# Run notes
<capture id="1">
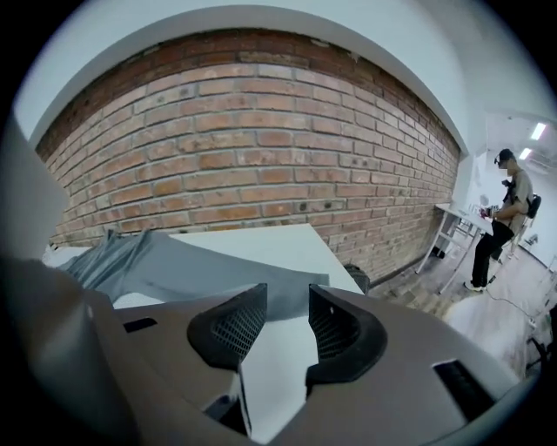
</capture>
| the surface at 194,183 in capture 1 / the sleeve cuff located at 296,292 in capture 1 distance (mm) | 420 |
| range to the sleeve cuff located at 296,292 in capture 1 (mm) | 185 |
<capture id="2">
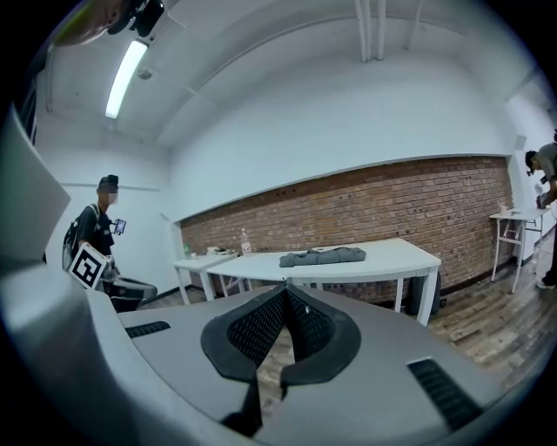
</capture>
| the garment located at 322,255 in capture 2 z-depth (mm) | 766 |
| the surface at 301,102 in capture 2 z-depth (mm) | 1118 |
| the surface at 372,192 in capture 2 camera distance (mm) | 1066 |
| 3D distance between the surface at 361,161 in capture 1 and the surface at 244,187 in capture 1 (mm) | 470 |
